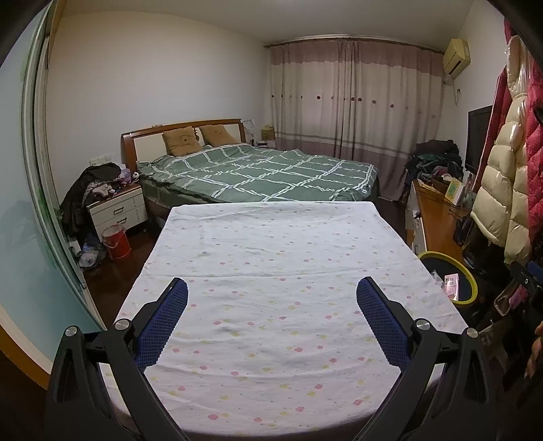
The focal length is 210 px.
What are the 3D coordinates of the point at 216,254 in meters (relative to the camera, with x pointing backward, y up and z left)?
(-0.442, -0.067, 0.116)

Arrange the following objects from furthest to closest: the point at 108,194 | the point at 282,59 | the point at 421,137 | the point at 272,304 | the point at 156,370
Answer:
the point at 282,59
the point at 421,137
the point at 108,194
the point at 272,304
the point at 156,370

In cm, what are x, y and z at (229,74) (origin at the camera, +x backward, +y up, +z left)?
(-259.9, 233.1, 61.9)

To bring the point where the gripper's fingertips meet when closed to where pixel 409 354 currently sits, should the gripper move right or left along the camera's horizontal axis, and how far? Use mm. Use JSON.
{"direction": "right", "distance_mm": 54}

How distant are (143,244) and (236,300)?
6.040 ft

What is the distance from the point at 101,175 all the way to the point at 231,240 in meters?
1.769

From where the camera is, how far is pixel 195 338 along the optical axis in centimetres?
25.7

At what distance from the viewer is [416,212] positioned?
4.658ft

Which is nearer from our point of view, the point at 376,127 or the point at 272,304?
the point at 272,304

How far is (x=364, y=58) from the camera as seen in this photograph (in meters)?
2.165

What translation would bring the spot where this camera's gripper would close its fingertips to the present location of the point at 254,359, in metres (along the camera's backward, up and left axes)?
(-0.104, -0.145, 0.019)

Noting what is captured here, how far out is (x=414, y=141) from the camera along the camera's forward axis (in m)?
2.311

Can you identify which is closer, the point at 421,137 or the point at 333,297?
the point at 333,297

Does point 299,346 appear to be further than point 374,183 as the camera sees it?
No

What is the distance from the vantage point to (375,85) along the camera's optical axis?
2293 millimetres

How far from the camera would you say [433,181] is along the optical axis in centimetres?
159.2

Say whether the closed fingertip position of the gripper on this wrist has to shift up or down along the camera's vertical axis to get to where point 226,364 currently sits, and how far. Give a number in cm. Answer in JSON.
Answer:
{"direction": "down", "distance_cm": 15.0}

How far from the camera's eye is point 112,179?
4.898 feet

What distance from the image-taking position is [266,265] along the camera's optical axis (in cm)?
41.4

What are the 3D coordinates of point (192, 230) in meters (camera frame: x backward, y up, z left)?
(-0.525, -0.018, 0.203)

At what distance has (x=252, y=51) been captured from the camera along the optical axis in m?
2.717

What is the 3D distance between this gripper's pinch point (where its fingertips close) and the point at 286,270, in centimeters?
27.8

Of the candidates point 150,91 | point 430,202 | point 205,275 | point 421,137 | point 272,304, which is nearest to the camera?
point 272,304

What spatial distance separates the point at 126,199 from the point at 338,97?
10.397 ft

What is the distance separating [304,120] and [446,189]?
2.466 meters

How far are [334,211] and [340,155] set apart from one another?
2800 mm

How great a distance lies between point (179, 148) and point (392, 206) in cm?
293.8
